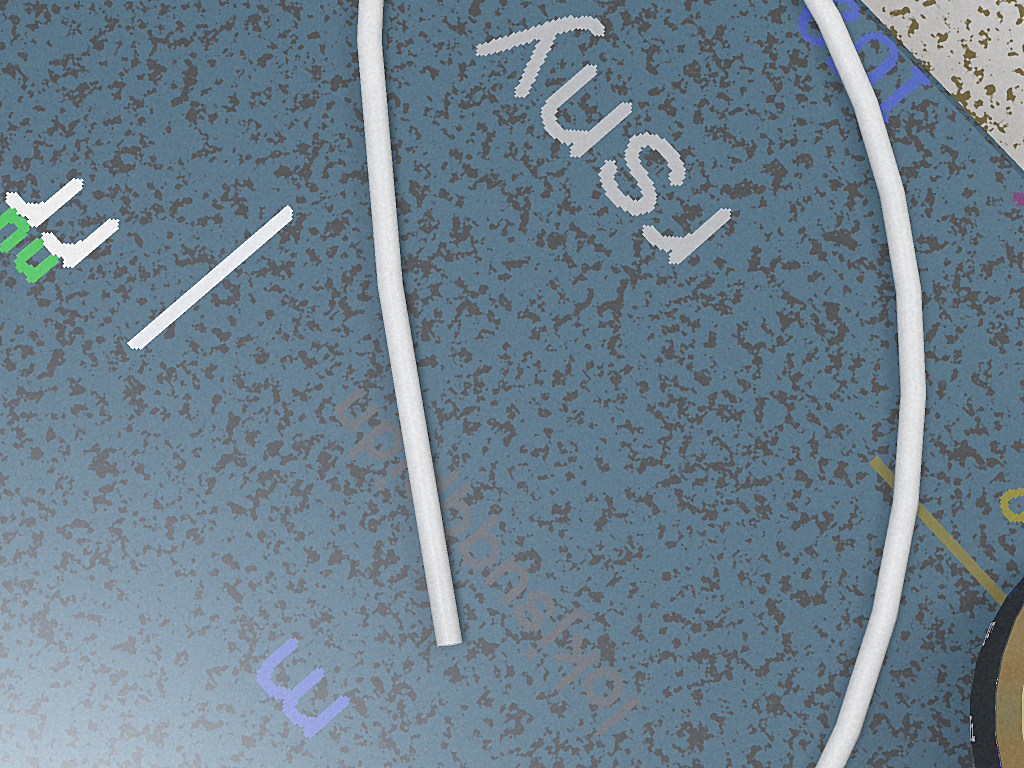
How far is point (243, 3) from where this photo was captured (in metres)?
0.51

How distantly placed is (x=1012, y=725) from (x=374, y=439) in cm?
14.0

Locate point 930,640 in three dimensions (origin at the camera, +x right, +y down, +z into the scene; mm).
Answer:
(85, 52, 493)

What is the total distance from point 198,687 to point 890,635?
0.14 m

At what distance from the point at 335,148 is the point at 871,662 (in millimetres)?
153

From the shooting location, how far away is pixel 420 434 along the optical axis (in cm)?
49.4

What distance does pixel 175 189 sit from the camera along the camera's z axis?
0.51 meters

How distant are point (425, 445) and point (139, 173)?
8.4 cm

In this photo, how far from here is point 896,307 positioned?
1.653 feet

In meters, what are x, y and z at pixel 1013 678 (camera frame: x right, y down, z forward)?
(0.094, 0.055, 0.458)

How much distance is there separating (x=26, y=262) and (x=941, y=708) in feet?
0.68

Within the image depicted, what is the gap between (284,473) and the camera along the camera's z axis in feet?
1.63

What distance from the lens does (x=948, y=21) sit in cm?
145.9

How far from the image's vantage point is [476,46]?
51.3cm

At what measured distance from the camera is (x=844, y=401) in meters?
0.50

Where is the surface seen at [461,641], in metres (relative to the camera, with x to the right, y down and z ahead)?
(-0.010, 0.052, 0.489)

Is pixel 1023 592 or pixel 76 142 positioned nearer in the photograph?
pixel 1023 592

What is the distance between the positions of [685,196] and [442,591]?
0.318 ft

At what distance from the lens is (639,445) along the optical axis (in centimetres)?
49.9
